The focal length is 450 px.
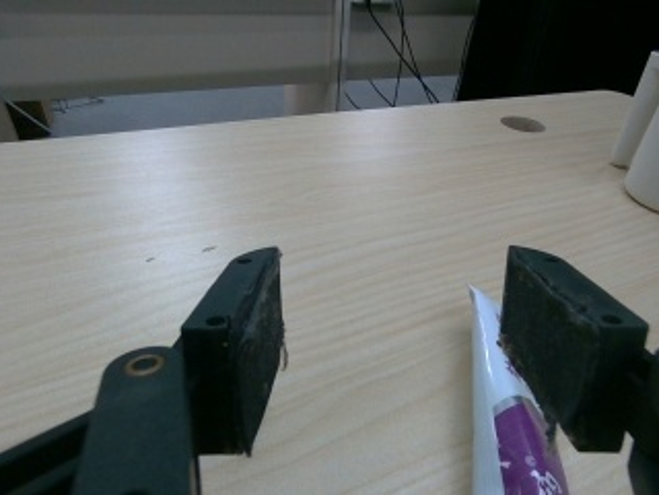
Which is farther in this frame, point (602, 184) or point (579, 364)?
point (602, 184)

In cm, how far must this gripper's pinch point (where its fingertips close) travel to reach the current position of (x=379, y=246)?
16.8

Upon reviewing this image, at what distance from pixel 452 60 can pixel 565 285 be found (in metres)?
1.942

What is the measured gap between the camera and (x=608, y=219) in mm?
321

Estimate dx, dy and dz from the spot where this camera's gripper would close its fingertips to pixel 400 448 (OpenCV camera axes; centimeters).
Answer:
(1.1, 7.1, 6.0)

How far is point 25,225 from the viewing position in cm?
28.4

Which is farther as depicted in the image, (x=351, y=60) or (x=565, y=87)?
(x=351, y=60)

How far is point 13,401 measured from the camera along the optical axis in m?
0.184

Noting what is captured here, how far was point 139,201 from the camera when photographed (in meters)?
0.312

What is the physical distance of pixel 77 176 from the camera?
336mm

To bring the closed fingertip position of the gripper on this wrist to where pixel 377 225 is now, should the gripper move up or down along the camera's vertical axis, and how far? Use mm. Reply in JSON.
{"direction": "up", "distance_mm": 22}

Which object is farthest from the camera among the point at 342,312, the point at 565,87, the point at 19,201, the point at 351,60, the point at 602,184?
the point at 351,60

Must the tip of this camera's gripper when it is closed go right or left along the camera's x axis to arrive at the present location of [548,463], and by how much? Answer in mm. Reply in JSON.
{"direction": "right", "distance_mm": 54}

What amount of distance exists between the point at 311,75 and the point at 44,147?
1.384 meters

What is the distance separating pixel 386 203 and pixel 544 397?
0.815 feet

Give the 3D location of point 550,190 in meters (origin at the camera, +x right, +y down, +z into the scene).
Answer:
(0.182, -0.046, 0.354)

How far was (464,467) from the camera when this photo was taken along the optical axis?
167 millimetres

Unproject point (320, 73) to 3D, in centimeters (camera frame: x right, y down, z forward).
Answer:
(-3.1, -63.9, 164.3)

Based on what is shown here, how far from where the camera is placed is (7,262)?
254mm

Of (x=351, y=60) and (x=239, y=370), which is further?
(x=351, y=60)

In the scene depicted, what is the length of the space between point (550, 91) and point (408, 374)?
1.424m

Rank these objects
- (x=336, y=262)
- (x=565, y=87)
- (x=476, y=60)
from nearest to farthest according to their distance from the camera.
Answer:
1. (x=336, y=262)
2. (x=565, y=87)
3. (x=476, y=60)

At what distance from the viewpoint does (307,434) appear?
17.6cm

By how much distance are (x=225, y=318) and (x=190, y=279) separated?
0.605ft

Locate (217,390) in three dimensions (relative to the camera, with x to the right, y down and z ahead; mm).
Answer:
(-18, 23, 73)

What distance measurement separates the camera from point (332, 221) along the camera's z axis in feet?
0.988

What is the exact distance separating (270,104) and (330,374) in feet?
7.824
